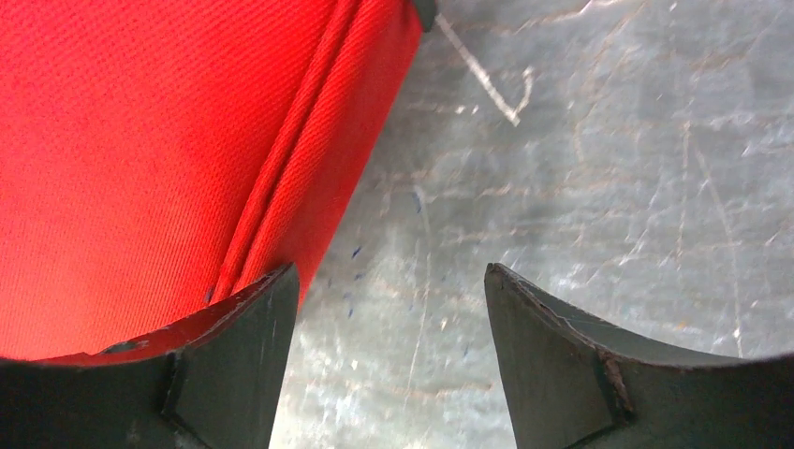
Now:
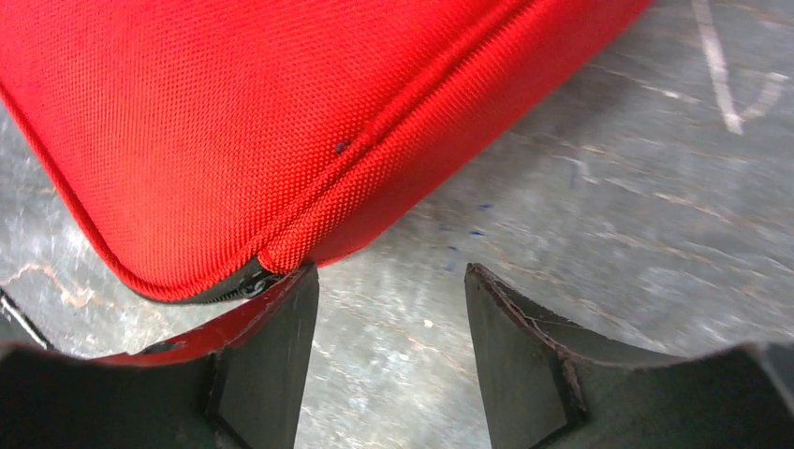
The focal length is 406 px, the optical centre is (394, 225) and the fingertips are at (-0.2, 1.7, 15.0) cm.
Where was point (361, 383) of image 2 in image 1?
[323, 437]
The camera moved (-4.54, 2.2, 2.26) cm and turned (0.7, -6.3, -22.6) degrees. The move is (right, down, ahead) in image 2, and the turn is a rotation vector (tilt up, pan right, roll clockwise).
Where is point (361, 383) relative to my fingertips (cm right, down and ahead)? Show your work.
Same point in image 1: (323, 437)
Lens distortion: small
Corrected for the turn = (323, 437) rotated by (-0.7, 6.3, 22.6) degrees = (292, 404)
Disparity in x = 292 − 361 = -69 px
Pixels from centre = 292 − 394 = -102 px
Depth = (focal length × move right − pixels from centre × move ahead) ÷ disparity = (406 × (-4.54) − (-102) × 2.26) ÷ (-69) = (-1843.24 − (-230.52)) ÷ (-69) = -1612.72 ÷ (-69) = 23.4 cm
Right of the camera = (x − centre x) × depth ÷ focal length = (361 − 394) × 23.4 ÷ 406 = -1.9 cm
Down from the camera = (y − centre y) × depth ÷ focal length = (383 − 225) × 23.4 ÷ 406 = 9.1 cm
From the fingertips = (right, down, depth) − fingertips = (-1.9, 9.1, 23.4) − (-0.2, 1.7, 15.0) = (-1.7, 7.4, 8.4) cm
Between the fingers? no
